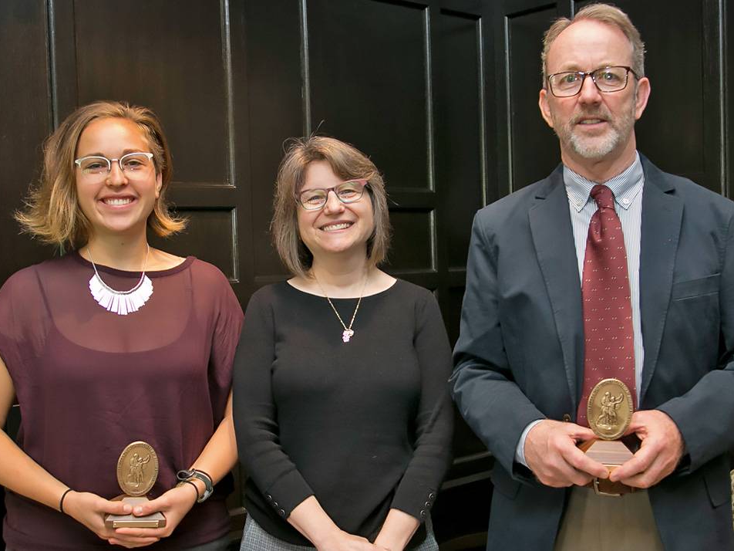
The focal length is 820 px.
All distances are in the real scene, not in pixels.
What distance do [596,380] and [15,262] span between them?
6.07 ft

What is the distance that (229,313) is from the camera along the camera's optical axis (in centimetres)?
227

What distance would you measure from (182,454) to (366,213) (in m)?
0.79

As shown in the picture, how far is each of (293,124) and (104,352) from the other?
5.11ft

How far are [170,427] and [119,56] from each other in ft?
4.67

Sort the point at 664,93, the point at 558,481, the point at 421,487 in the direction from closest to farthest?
the point at 558,481 < the point at 421,487 < the point at 664,93

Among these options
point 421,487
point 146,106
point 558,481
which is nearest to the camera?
point 558,481

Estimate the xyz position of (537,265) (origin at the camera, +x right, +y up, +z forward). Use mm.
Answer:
(390, 22, 1876)

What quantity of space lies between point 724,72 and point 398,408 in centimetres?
211

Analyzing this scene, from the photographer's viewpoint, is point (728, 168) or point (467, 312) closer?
point (467, 312)

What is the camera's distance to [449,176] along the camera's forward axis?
13.0 ft

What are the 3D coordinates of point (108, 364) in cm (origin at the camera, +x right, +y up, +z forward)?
(-65, -22, 204)

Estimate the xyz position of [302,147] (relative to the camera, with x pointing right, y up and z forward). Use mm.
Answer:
(-174, 348, 2217)

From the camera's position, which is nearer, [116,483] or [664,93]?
[116,483]

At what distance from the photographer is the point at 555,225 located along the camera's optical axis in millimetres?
1903

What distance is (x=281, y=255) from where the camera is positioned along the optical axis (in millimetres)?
2248

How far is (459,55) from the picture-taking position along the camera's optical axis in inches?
155

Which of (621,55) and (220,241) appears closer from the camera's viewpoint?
(621,55)

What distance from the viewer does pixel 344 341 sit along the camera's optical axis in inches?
82.6

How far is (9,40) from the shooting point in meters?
2.61

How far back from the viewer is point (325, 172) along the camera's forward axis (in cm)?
215

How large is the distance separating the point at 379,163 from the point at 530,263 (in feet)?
6.13

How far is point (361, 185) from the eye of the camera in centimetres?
217
